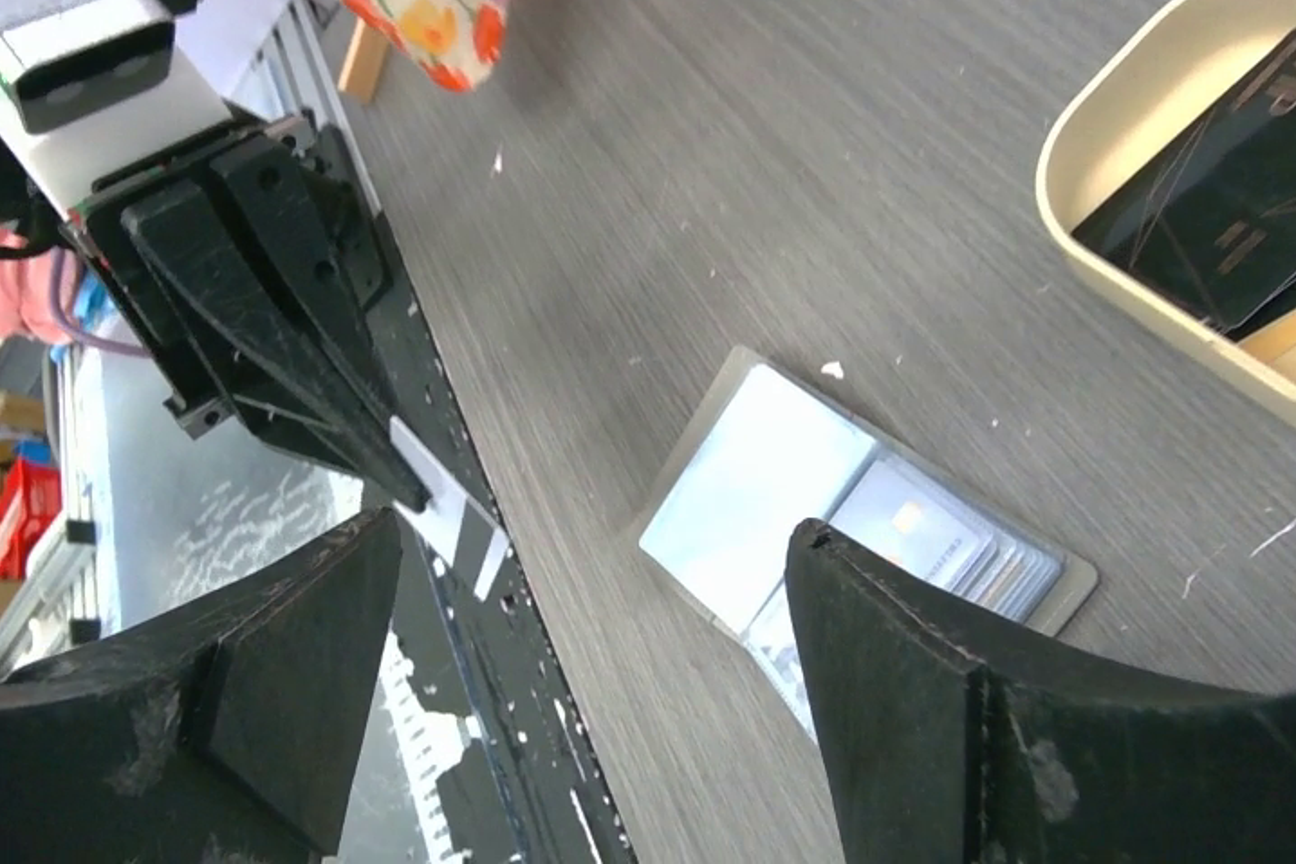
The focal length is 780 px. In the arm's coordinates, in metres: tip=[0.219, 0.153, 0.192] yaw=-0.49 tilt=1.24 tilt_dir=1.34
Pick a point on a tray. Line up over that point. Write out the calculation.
Tray: pixel (1206, 38)
Spot straight below the gripper: (889, 597)
Error right in the picture: about 0.126 m
Error up in the picture: about 0.163 m
Picture right, in the arm's axes = (cos(yaw), sin(yaw)) = (cos(-0.49), sin(-0.49)) = (0.882, -0.471)
Picture up, in the arm's axes = (-sin(yaw), cos(yaw)) = (0.471, 0.882)
Move = error right * picture right + error up * picture up = 0.126 * (0.882, -0.471) + 0.163 * (0.471, 0.882) = (0.188, 0.084) m
New position = tip + move = (0.219, 0.153) + (0.188, 0.084) = (0.407, 0.237) m
Distance to move = sqrt(0.188^2 + 0.084^2) = 0.206 m
Lined up before the move (within 0.02 m)? 0.206 >= 0.02, so no
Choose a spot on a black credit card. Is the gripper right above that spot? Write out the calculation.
Black credit card: pixel (1233, 213)
Spot straight below the gripper: (889, 597)
Error right in the picture: about 0.122 m
Error up in the picture: about 0.106 m
Picture right, in the arm's axes = (cos(yaw), sin(yaw)) = (cos(-0.49), sin(-0.49)) = (0.882, -0.471)
Picture up, in the arm's axes = (-sin(yaw), cos(yaw)) = (0.471, 0.882)
Move = error right * picture right + error up * picture up = 0.122 * (0.882, -0.471) + 0.106 * (0.471, 0.882) = (0.158, 0.036) m
New position = tip + move = (0.219, 0.153) + (0.158, 0.036) = (0.377, 0.189) m
Distance to move = sqrt(0.158^2 + 0.036^2) = 0.162 m
Lined up (within 0.02 m)? 0.162 >= 0.02, so no
